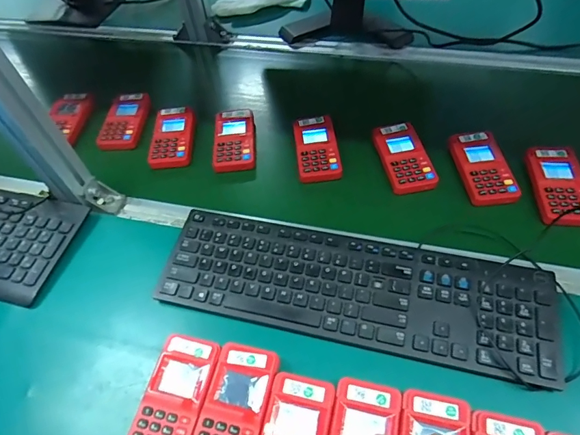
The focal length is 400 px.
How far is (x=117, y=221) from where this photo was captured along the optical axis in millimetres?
555

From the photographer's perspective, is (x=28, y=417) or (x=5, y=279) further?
(x=5, y=279)

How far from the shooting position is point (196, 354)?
0.41 metres

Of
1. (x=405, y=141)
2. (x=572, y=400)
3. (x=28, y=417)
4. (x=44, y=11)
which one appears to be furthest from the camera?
(x=44, y=11)

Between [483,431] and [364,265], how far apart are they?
0.630 feet

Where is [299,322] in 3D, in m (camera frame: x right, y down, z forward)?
(0.010, 0.115, 0.436)

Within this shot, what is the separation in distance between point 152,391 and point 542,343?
390 millimetres

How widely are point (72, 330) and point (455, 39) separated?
0.75 meters

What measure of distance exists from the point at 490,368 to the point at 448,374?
0.05 meters

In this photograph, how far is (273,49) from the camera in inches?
31.42

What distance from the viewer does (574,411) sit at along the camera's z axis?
1.225ft

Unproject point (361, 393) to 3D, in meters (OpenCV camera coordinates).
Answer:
(0.068, 0.167, 0.378)

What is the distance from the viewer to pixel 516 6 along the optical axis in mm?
580

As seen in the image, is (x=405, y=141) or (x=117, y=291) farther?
(x=405, y=141)

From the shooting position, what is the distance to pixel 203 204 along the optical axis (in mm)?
841

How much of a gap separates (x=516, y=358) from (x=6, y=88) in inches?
23.30

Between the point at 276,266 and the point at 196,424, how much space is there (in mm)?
181

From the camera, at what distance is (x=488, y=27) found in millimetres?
641

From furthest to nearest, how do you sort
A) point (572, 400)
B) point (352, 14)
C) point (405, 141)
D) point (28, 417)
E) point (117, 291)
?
point (352, 14) → point (405, 141) → point (117, 291) → point (28, 417) → point (572, 400)

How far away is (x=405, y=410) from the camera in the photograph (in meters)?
0.37

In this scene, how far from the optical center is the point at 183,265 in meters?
0.48

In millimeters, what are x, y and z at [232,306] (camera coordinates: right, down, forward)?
(-65, 101, 454)

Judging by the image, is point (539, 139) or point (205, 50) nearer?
point (539, 139)
